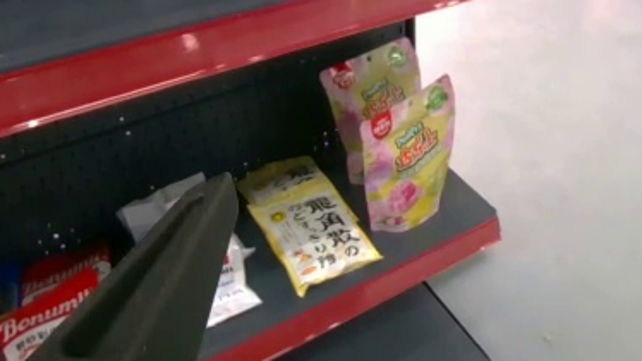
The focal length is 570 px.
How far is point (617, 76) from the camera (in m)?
2.05
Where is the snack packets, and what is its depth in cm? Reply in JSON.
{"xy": [308, 222], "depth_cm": 83.6}
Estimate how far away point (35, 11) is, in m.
0.47
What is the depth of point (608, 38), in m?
2.24
